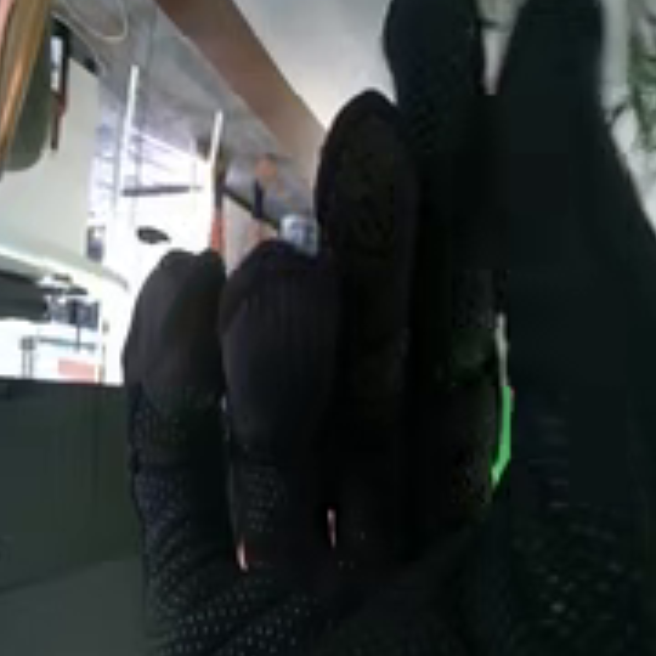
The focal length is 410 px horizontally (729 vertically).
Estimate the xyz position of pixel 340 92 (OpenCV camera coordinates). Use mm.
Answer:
(4, -45, 139)

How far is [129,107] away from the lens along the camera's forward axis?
6.877ft

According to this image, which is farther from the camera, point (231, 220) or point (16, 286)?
point (231, 220)

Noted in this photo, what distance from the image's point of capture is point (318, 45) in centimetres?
12.3

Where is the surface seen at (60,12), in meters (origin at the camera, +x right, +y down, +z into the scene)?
(-1.115, -0.739, 1.730)

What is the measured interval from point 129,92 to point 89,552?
1.784 metres

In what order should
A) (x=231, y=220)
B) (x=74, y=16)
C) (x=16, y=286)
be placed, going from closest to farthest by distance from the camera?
1. (x=16, y=286)
2. (x=74, y=16)
3. (x=231, y=220)

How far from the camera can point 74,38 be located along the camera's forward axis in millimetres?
1823

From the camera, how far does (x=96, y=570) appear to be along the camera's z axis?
0.619m

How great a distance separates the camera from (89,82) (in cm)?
189.3

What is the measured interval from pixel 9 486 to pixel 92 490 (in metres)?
0.103

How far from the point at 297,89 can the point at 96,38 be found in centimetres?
205.1

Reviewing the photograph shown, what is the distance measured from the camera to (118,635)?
2.120 ft

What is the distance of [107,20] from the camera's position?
5.623 feet

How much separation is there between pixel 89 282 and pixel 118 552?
248 millimetres

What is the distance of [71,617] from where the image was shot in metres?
0.588

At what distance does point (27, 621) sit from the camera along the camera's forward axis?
0.545m

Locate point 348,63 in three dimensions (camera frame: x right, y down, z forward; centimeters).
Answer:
(0.6, -4.6, 12.8)

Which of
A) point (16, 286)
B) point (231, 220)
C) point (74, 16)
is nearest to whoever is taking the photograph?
point (16, 286)

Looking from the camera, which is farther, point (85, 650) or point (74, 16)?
point (74, 16)

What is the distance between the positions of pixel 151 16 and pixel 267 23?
1815 millimetres

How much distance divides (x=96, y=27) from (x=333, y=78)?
201.4 centimetres
